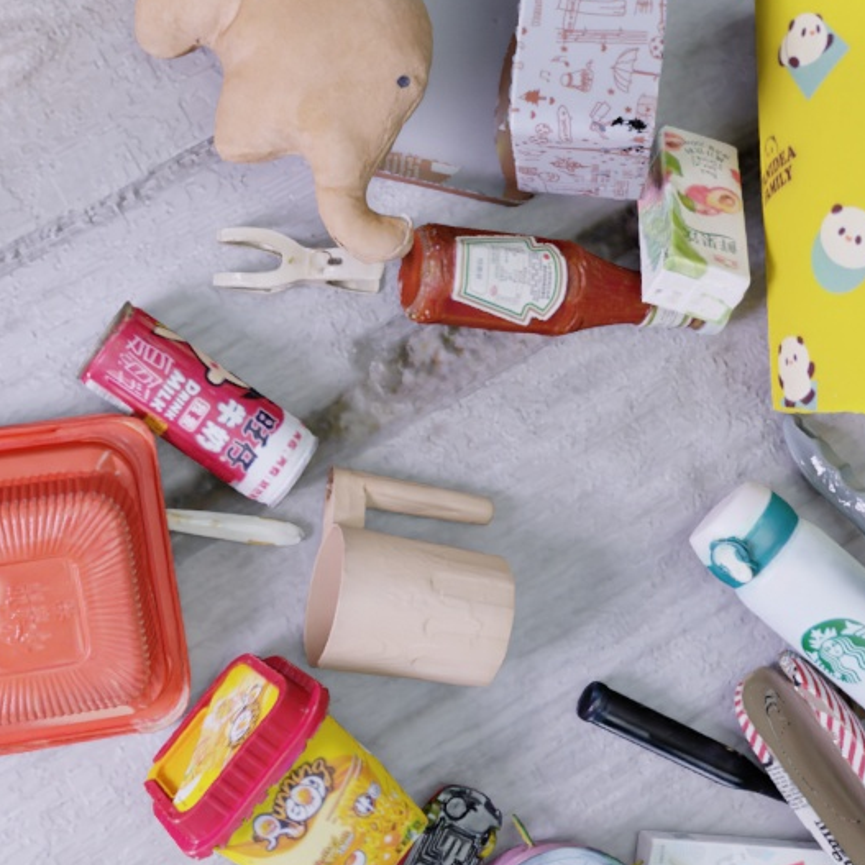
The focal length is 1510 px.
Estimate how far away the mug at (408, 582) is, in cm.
87.8
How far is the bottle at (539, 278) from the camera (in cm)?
89.8
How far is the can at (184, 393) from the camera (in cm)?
85.0
